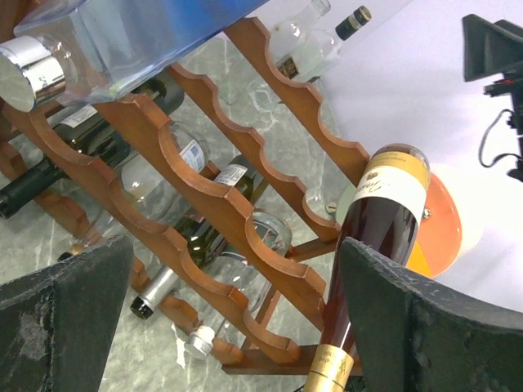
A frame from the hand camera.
Should a hand pushing the black cap near <140, 309> toward the gripper rest on its right side, camera's view?
Answer: no
Dragging the black cap near <140, 309> to the right in the image: toward the centre or away from the centre?
Answer: toward the centre
Advising a photographer using on-camera flash on two matching objects: which risks being underexposed, the black cap near <140, 309> or the pale silver cap near <24, 73>?
Answer: the black cap
If the image is covered over from the bottom upward, is the black cap near <140, 309> hidden before the pale silver cap near <24, 73>?
Answer: yes
